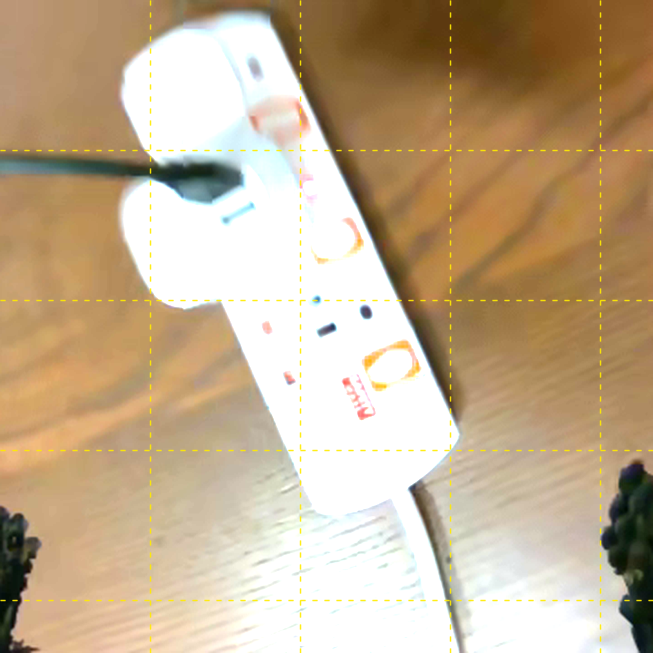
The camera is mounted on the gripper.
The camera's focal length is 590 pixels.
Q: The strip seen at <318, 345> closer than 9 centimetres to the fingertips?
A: No
